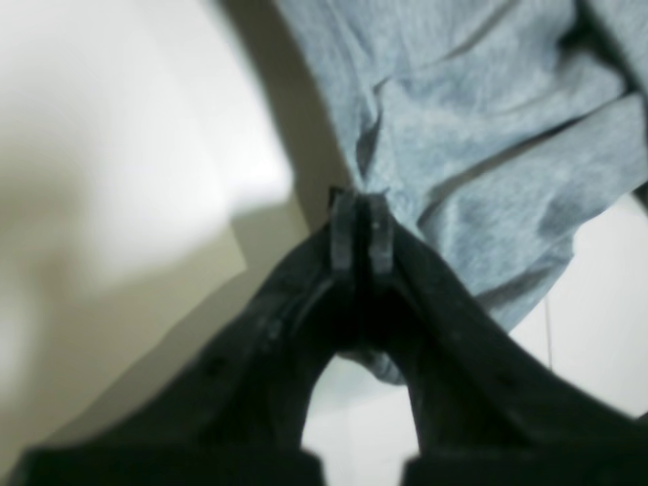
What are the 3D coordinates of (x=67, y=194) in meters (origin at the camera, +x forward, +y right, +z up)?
(0.131, -0.084, 0.016)

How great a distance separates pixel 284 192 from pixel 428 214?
0.194ft

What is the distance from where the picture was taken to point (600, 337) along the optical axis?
0.20m

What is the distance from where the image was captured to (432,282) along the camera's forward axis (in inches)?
3.09

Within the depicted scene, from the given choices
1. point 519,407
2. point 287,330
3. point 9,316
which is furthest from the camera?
point 9,316

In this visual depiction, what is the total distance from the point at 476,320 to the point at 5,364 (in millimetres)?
153

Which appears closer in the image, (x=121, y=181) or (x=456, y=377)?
(x=456, y=377)

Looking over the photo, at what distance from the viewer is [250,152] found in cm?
14.3

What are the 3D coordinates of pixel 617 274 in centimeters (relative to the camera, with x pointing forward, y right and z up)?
(20.4, 17.9, -1.9)

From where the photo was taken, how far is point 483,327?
6.6 centimetres

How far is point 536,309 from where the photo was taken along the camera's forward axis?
0.629 feet

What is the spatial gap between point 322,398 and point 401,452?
5.3 cm

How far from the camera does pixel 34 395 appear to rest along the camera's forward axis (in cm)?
13.6

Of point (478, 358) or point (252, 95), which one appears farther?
point (252, 95)

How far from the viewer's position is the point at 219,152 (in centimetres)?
14.0

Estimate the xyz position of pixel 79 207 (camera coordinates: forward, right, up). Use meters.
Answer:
(0.133, -0.081, 0.012)

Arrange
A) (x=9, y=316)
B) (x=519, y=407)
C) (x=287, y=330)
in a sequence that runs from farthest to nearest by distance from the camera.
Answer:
(x=9, y=316) > (x=287, y=330) > (x=519, y=407)

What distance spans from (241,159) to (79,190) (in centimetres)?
5.3

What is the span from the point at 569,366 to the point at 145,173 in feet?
0.78

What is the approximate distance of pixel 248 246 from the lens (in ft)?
0.48

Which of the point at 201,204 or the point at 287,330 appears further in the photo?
the point at 201,204

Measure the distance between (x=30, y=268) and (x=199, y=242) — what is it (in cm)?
5.3

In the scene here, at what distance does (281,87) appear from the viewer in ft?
0.47
